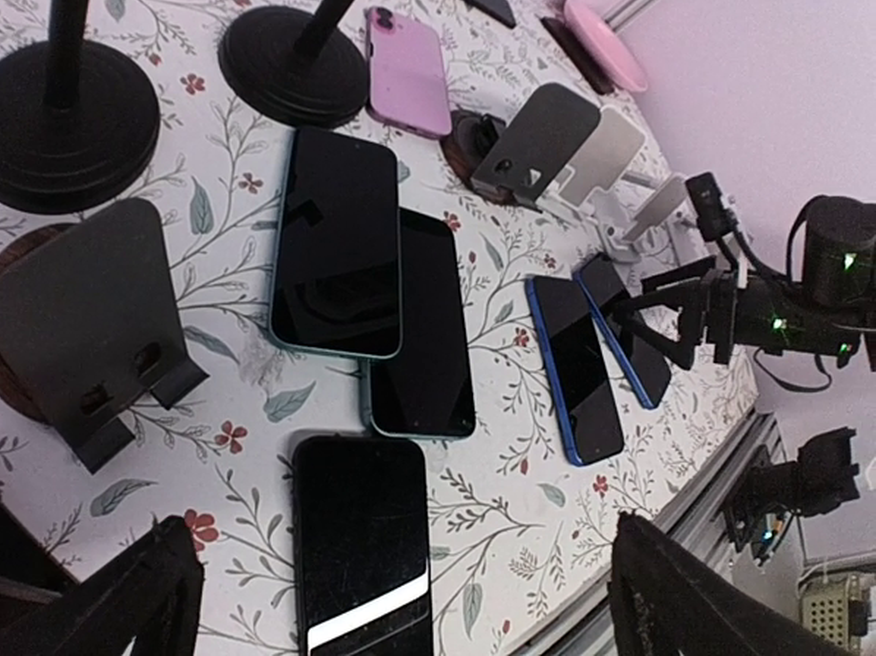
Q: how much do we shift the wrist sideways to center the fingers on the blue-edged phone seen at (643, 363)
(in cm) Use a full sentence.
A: The horizontal offset in the image from the tool tip to the blue-edged phone seen at (643, 363) is 22.0cm to the right.
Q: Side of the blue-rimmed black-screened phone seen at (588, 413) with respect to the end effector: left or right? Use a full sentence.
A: To bring the tool in line with the blue-rimmed black-screened phone seen at (588, 413), nudge it right.
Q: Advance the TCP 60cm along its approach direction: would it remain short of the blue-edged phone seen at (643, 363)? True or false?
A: false
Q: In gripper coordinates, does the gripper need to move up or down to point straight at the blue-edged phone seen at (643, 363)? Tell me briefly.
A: You'd move down.
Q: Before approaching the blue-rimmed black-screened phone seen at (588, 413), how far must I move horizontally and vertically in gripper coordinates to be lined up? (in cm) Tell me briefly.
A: Move 13.7cm to the right and 14.0cm down.
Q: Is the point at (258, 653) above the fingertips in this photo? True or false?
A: False.
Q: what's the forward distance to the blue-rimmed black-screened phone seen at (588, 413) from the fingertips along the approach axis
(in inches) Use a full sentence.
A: The blue-rimmed black-screened phone seen at (588, 413) lies ahead of the gripper tips, along the gripper axis, by 8.5in.
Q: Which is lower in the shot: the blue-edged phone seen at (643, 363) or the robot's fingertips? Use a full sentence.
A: In the shot, the robot's fingertips appear lower than the blue-edged phone seen at (643, 363).
